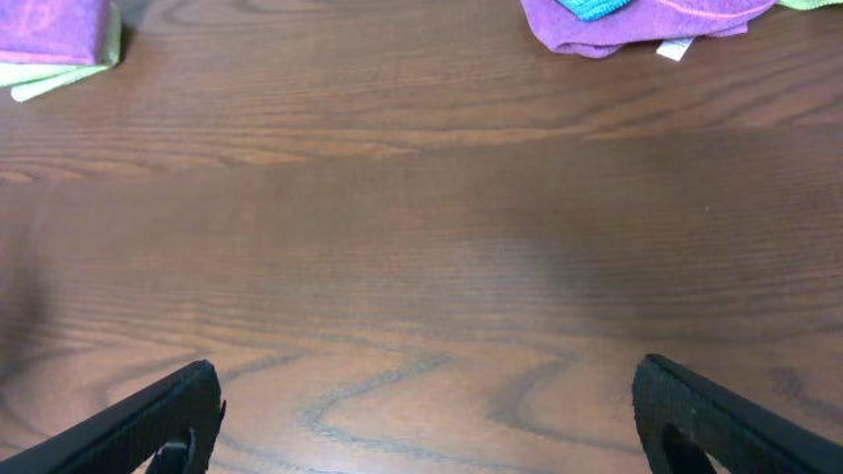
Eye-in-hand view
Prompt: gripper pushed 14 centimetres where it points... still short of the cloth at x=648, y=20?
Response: yep

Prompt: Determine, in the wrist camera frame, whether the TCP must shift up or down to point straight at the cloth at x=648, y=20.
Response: up

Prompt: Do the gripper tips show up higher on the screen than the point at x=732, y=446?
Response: yep

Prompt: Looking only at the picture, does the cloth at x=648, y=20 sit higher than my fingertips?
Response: yep

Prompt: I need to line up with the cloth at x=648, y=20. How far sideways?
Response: right 18.2 centimetres

